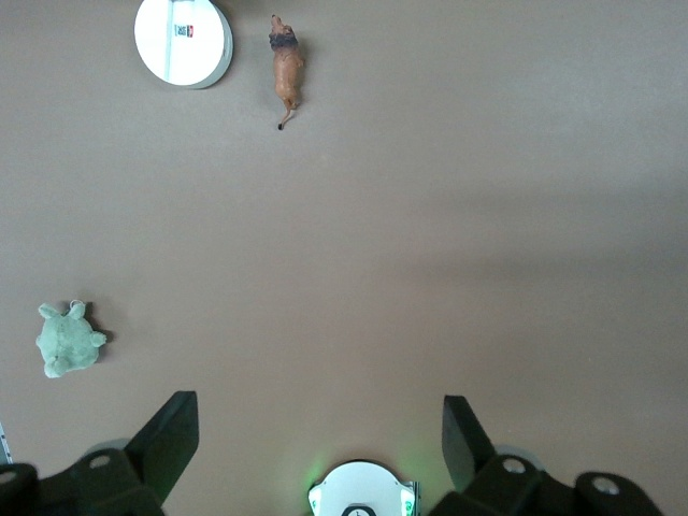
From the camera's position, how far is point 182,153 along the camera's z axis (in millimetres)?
603

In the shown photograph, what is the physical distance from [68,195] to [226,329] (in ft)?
1.029

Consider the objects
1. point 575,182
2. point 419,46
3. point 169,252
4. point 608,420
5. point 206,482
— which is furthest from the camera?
point 206,482

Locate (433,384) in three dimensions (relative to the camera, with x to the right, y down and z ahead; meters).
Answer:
(0.142, 0.200, 0.682)

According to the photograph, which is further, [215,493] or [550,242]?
[215,493]

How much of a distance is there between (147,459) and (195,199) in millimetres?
553

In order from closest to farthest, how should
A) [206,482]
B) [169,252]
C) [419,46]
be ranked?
[419,46] → [169,252] → [206,482]

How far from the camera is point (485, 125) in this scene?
57.2cm

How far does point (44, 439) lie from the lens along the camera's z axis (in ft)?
2.462

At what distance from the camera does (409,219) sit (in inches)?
24.09

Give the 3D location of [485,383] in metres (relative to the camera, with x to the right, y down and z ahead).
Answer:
(0.225, 0.197, 0.677)

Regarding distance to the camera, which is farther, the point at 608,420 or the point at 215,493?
the point at 215,493

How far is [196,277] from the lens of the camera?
65.3cm

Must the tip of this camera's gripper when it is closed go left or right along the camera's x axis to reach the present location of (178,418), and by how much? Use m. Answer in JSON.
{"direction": "left", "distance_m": 0.045}

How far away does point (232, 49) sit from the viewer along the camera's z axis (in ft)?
1.839

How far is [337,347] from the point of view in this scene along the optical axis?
673mm

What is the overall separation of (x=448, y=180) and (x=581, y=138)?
18.8cm

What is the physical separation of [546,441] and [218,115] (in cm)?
73.8

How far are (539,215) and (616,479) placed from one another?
562mm

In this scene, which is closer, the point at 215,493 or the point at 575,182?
the point at 575,182

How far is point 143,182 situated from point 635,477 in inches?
37.08

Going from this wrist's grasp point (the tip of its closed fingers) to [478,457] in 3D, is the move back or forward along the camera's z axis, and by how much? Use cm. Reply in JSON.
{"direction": "back", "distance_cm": 5.0}

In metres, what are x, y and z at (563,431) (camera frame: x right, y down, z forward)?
(0.364, 0.284, 0.694)

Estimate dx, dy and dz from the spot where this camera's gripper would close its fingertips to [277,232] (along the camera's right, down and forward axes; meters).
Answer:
(-0.094, -0.107, 0.462)

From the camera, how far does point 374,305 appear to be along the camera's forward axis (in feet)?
2.134

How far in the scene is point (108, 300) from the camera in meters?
0.670

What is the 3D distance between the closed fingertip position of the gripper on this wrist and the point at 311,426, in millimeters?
596
